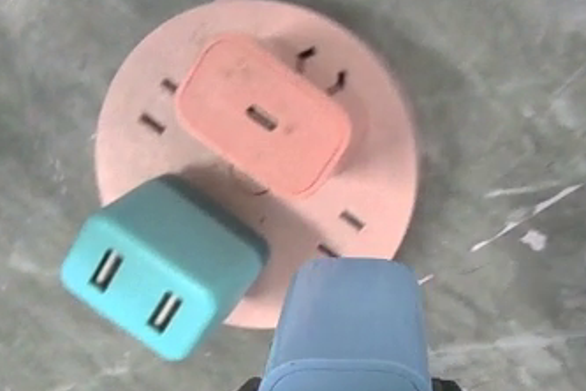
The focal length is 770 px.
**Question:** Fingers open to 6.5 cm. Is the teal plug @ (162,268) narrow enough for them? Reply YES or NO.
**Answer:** YES

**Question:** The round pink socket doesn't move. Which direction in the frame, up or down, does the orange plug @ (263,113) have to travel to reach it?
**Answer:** down

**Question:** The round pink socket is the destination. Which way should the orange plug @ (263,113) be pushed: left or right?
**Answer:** right

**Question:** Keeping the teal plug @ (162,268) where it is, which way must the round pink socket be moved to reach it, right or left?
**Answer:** left

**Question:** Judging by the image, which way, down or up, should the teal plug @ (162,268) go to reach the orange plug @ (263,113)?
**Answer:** up

